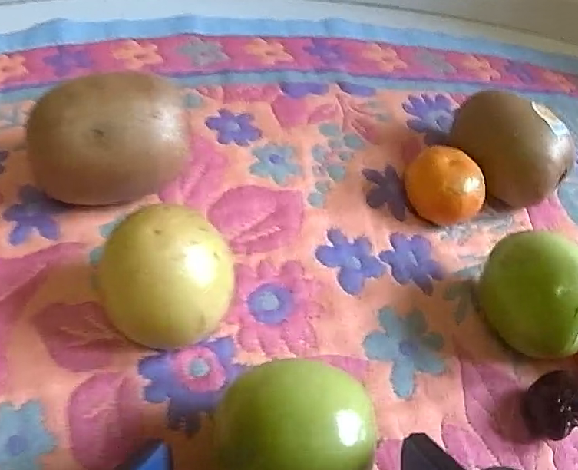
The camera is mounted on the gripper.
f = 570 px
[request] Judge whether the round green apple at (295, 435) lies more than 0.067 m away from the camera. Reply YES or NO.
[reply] YES
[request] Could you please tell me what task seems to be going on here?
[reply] Picking up or sorting fruit
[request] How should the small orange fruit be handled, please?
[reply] Grip it gently to avoid bruising
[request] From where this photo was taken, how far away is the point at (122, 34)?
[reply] 0.316 m
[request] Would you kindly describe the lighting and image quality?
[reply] The scene is brightly lit with shiny highlights on some of the fruit, and the image is slightly soft.
